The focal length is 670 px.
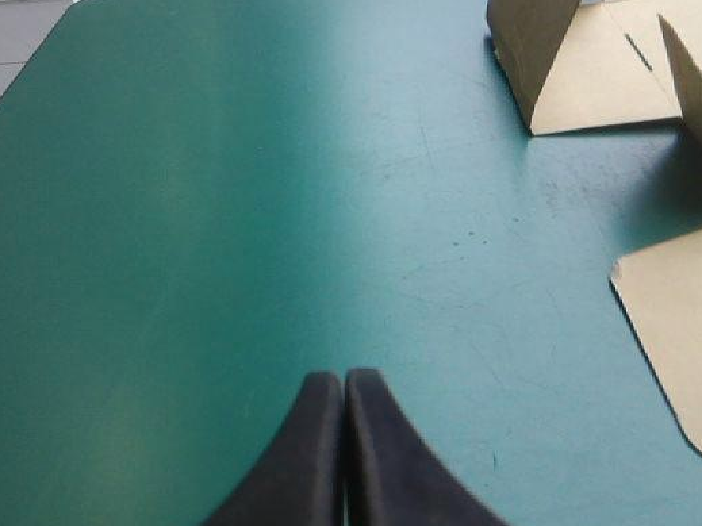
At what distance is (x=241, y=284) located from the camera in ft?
1.267

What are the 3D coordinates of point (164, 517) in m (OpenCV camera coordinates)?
(-0.079, 0.108, 0.288)

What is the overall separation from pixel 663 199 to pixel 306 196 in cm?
22.3

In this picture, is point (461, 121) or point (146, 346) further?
point (461, 121)

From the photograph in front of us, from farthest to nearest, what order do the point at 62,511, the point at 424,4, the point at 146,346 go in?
the point at 424,4
the point at 146,346
the point at 62,511

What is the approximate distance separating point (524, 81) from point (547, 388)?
269 millimetres

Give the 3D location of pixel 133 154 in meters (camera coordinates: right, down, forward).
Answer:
(-0.162, -0.081, 0.492)

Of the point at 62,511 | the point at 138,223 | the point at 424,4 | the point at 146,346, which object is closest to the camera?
the point at 62,511

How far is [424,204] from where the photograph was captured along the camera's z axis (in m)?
0.430

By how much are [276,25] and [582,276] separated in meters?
0.410

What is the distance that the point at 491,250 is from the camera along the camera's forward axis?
395mm

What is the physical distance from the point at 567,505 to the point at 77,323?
0.265 m

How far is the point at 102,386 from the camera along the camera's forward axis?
1.114ft

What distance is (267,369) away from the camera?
34.1cm

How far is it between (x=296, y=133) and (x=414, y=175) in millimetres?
103

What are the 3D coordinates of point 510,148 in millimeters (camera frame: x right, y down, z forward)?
(112, -81, 470)

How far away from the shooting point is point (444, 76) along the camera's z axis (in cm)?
54.9

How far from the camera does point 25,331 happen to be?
1.212 ft

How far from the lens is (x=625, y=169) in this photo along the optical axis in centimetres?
44.3

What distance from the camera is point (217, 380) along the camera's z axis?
1.107ft

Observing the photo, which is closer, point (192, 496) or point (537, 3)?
point (192, 496)

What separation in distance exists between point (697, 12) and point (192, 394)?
553mm

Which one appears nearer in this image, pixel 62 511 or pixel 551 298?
pixel 62 511
